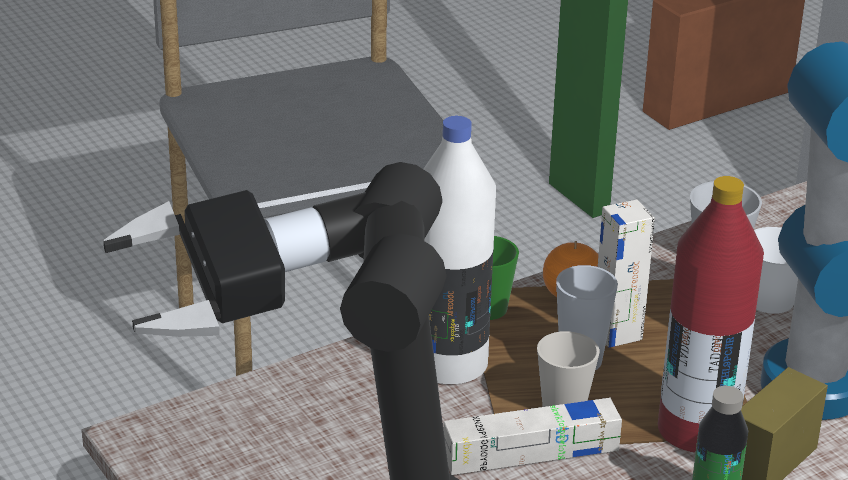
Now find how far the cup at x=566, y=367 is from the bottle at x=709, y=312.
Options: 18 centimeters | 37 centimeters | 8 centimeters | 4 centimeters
18 centimeters
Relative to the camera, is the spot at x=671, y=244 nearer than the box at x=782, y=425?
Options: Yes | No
No
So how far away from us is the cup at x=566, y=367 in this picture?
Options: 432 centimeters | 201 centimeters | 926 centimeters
201 centimeters
